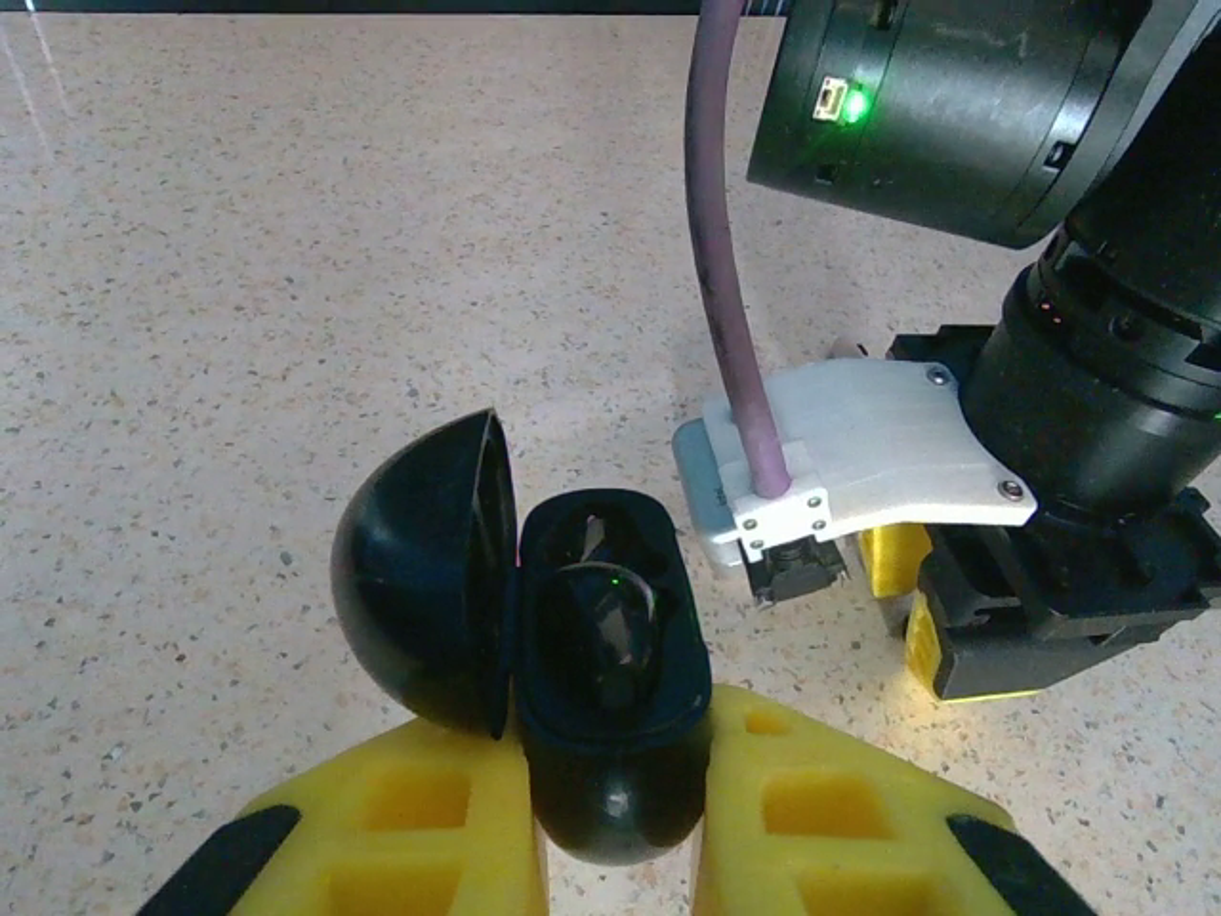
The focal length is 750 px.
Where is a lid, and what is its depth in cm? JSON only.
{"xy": [420, 602], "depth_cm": 6.6}
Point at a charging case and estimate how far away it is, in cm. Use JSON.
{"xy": [592, 668], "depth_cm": 6.9}
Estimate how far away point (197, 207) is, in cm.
34.2
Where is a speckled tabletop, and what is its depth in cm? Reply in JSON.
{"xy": [287, 287], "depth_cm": 32.0}
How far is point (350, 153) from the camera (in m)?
0.395
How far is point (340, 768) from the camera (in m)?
0.067
